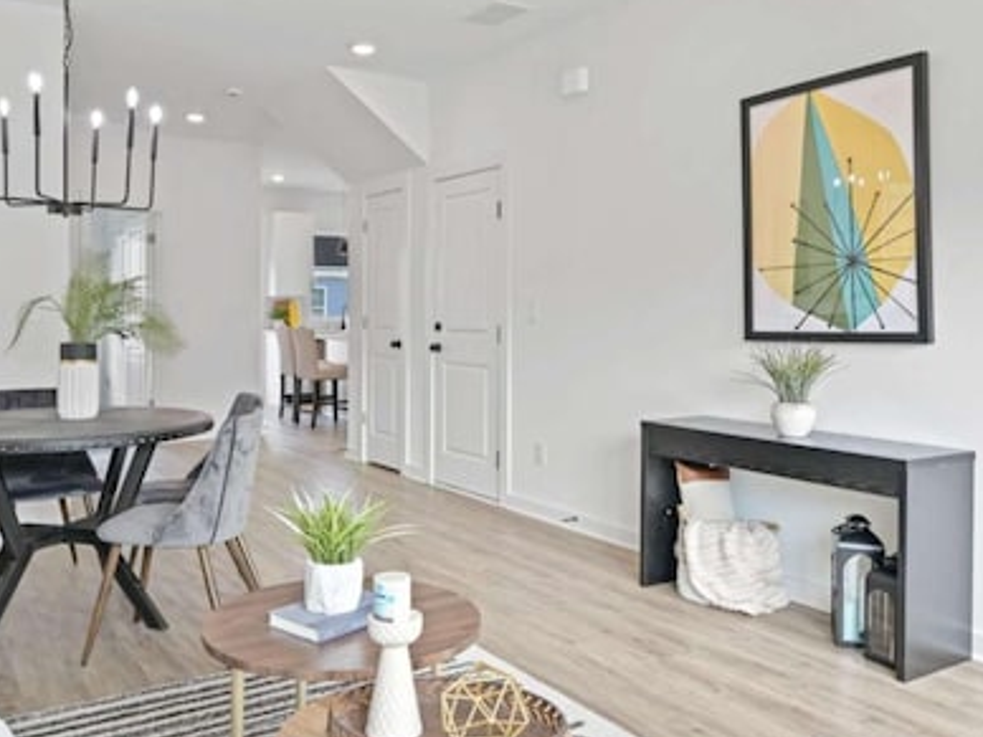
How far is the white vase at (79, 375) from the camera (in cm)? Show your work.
Edge pixels: (79, 341), (79, 419)
True size ~ 28.5 cm
Size in the image = 419 - 341 = 78 px
Focal length ~ 950 px
Distance from the camera = focal length * true size / size in the image = 950 * 28.5 / 78 = 347.1 cm
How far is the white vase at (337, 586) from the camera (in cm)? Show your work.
Edge pixels: (303, 585), (364, 585)
True size ~ 13.1 cm
Size in the image = 364 - 303 = 61 px
Distance from the camera = focal length * true size / size in the image = 950 * 13.1 / 61 = 204.0 cm
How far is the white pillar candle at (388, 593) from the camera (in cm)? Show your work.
Edge pixels: (391, 570), (391, 622)
True size ~ 9.1 cm
Size in the image = 622 - 570 = 52 px
Distance from the camera = focal length * true size / size in the image = 950 * 9.1 / 52 = 166.2 cm
